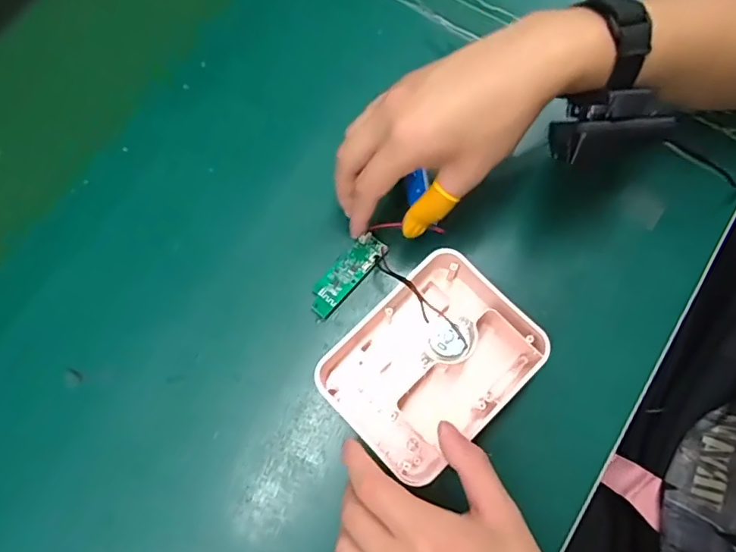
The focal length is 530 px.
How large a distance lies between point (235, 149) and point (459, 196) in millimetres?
247

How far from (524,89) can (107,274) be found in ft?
1.276

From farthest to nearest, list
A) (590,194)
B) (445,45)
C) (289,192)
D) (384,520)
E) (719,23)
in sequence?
(289,192) > (445,45) > (590,194) > (719,23) > (384,520)

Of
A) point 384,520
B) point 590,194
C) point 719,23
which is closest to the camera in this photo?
point 384,520

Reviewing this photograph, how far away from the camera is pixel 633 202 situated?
39.9cm

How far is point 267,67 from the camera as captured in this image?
454 millimetres

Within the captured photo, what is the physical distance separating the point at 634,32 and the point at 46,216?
46.7 centimetres

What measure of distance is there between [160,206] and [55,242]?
9.3 centimetres

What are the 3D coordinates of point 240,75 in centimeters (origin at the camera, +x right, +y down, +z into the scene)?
(-11.0, -17.3, 45.7)

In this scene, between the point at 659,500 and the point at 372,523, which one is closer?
the point at 372,523

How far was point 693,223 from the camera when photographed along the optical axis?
0.397m

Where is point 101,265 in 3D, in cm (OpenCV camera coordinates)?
(-24.2, -0.9, 47.9)

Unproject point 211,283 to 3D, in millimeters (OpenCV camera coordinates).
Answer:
(-151, 7, 508)

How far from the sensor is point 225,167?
0.493 m

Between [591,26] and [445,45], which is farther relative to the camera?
[445,45]

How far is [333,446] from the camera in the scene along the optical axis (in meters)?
0.360

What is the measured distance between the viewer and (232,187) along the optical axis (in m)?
0.499

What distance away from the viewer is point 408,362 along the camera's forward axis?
14.27 inches

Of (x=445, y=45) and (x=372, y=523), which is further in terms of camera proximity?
(x=445, y=45)

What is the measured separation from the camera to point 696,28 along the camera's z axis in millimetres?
316

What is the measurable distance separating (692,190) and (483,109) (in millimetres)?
203

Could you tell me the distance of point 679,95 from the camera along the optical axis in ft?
1.183

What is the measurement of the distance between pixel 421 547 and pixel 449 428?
6.8 centimetres
